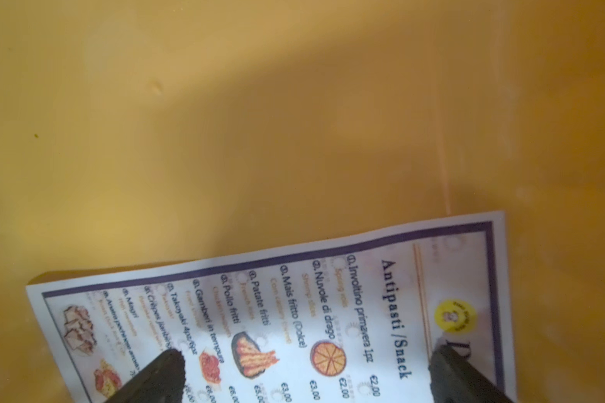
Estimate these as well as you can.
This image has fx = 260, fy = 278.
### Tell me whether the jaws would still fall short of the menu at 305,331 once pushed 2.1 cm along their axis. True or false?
false

